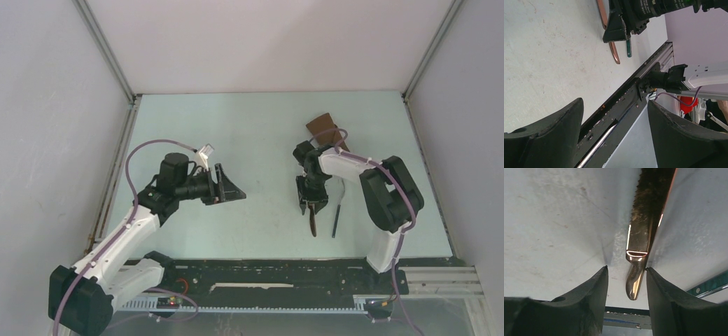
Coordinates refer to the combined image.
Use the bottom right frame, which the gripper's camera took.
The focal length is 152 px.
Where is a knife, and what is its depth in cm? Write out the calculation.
Position in the image: (638, 238)
Edge pixels: (629, 226), (655, 234)
Size in pixels = √((655 − 629)² + (234 − 226)²) = 27 px
Physical size ≈ 1.9 cm
Depth = focal length × physical size / size in pixels = 152 × 1.9 / 27 = 10.7 cm
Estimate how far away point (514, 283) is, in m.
0.213
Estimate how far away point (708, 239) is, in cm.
11.2
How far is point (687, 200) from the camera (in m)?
0.088
